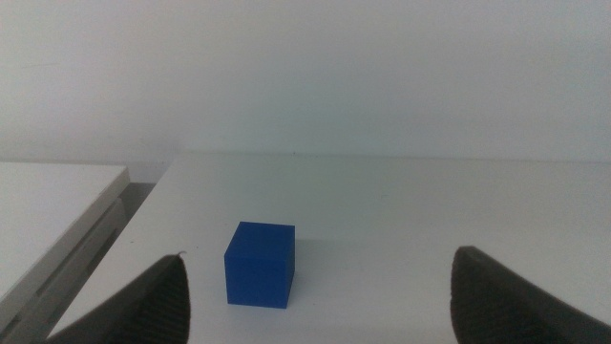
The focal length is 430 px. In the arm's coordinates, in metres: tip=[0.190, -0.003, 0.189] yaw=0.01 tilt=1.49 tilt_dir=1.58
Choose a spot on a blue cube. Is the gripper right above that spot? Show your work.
Blue cube: at (260, 254)
Spot straight below the gripper: below the image
Error right in the image ~ -0.035 m
Error up in the image ~ 0.185 m
Image right, in the arm's axes = (cos(yaw), sin(yaw)) = (cos(0.01), sin(0.01)) = (1.000, 0.010)
Image up, in the arm's axes = (-sin(yaw), cos(yaw)) = (-0.010, 1.000)
Move = error right * image right + error up * image up = -0.035 * (1.000, 0.010) + 0.185 * (-0.010, 1.000) = (-0.037, 0.185) m
Target = tip + move = (0.190, -0.003) + (-0.037, 0.185) = (0.153, 0.182) m
Distance to move = sqrt((-0.037)**2 + 0.185**2) = 0.189 m
Lined up (within 0.02 m)? 0.189 >= 0.02, so no
